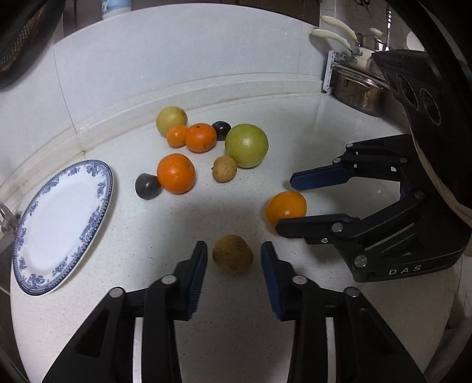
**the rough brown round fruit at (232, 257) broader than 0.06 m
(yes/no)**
no

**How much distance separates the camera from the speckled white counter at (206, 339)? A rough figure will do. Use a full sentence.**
The depth of the speckled white counter at (206, 339) is 0.09 m.

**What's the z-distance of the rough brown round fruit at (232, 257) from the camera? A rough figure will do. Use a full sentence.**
The camera sees the rough brown round fruit at (232, 257) at a depth of 0.11 m.

